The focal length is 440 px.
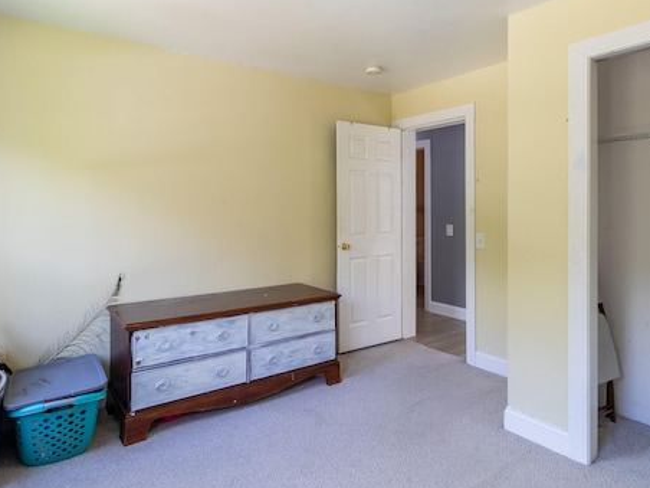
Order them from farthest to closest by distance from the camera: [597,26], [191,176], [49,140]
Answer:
1. [191,176]
2. [49,140]
3. [597,26]

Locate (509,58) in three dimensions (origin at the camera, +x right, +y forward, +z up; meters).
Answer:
(1.04, 2.44, 1.05)

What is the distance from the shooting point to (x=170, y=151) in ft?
9.76

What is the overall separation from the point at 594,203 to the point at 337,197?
2.00 metres

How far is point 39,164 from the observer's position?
252 centimetres

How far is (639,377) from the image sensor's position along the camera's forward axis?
107 inches

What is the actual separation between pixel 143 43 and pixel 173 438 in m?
2.47

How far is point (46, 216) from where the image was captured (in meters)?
2.55

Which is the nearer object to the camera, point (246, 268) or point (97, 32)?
point (97, 32)

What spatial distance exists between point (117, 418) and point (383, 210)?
2643 mm

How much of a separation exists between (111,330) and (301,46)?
2246 millimetres

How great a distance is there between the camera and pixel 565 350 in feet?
7.59

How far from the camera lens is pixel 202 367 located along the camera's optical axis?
264cm

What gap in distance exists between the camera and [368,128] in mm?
3885

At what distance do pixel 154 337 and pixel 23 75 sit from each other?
5.58ft

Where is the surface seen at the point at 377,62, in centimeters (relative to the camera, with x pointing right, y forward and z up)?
(39, 322, 136)

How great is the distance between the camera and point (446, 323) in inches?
197

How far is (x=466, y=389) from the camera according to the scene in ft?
10.4

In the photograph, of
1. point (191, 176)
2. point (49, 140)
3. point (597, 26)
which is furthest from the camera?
point (191, 176)

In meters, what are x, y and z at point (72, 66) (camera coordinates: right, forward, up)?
(-1.55, 2.59, 1.09)

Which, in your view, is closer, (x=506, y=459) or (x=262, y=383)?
(x=506, y=459)

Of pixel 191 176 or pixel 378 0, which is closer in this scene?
pixel 378 0

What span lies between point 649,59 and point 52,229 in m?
3.70
